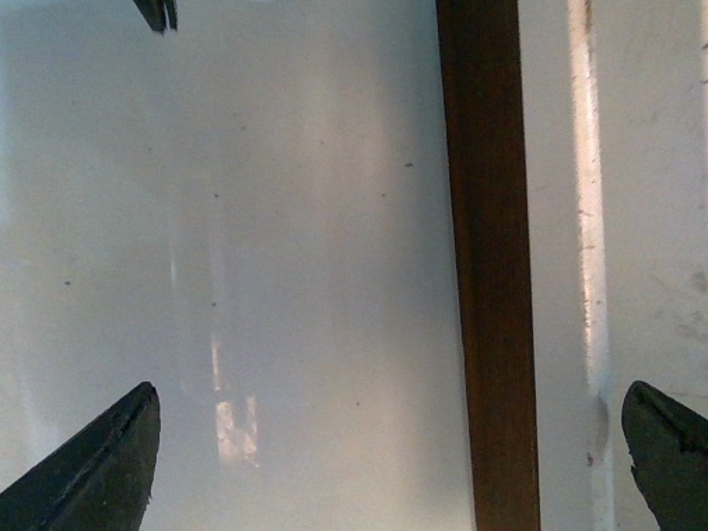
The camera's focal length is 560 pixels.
> the depth at pixel (28,99)? Tell me briefly.
21.0 centimeters or so.
> Along the viewing direction, how far away is pixel (221,503)? Tell me briefly.
23.4 centimeters.
> Pixel (246,268) and pixel (592,361): which one is nearer to the camera? Tell me briefly.
Pixel (592,361) is closer.
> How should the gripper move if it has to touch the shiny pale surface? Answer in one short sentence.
Approach slowly and press lightly so the fingertips don't scratch it.
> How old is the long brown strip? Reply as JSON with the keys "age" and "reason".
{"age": null, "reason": "The photo doesn't show how old the strip is."}
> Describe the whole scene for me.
A glossy, pale surface with small dark specks and soft reflections fills much of the view. A dark brown strip runs from top to bottom right of the middle, with another pale area and a bright streak beyond it. Dark gripper fingers reach in from the lower left and lower right, and a small dark object pokes in at the top left.
> The point at pixel (584,220) and pixel (479,514): which one is nearer to the camera? Tell me briefly.
The point at pixel (584,220) sits closer.
